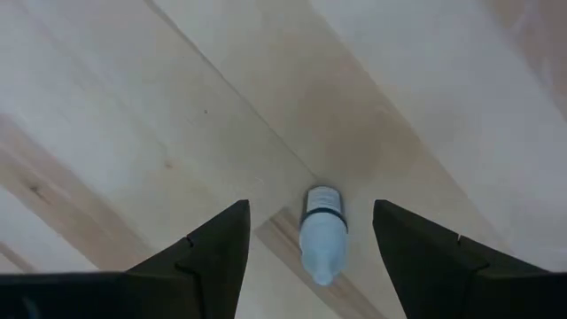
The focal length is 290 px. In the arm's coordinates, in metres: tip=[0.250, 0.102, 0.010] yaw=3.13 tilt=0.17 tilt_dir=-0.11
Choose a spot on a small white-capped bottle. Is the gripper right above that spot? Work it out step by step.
Small white-capped bottle: at (323, 221)
Spot straight below the gripper: (312, 204)
Gap right in the picture: about 0.005 m
Gap up in the picture: about -0.003 m
Picture right, in the arm's axes = (cos(yaw), sin(yaw)) = (cos(3.13), sin(3.13)) = (-1.000, 0.012)
Picture up, in the arm's axes = (-sin(yaw), cos(yaw)) = (-0.012, -1.000)
Move = gap right * picture right + gap up * picture up = 0.005 * (-1.000, 0.012) + (-0.003) * (-0.012, -1.000) = (-0.005, 0.003) m
New position = tip + move = (0.250, 0.102) + (-0.005, 0.003) = (0.245, 0.105) m
Distance to move = sqrt((-0.005)^2 + 0.003^2) = 0.006 m
Lined up (within 0.02 m)? 0.006 < 0.02, so yes
